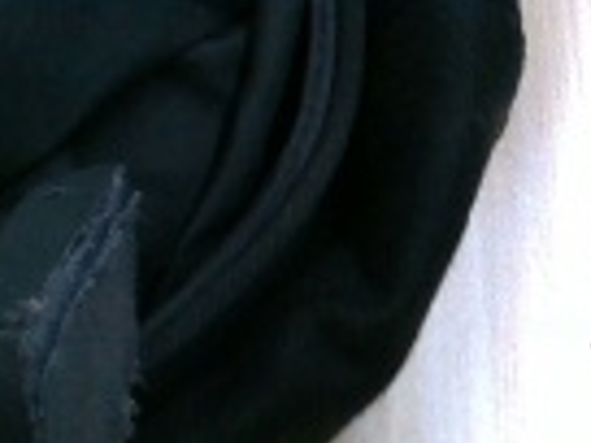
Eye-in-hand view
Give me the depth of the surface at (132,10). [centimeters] Close to 15.4 centimeters.
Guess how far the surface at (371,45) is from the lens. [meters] Roughly 0.151 meters from the viewpoint.
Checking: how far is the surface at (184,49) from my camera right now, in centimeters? Estimated at 15.7 centimeters.
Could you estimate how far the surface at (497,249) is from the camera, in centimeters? Its depth is about 18.9 centimeters.
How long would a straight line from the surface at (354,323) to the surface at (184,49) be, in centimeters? My estimate is 5.5 centimeters.
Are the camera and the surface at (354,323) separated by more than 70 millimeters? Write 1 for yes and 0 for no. 1
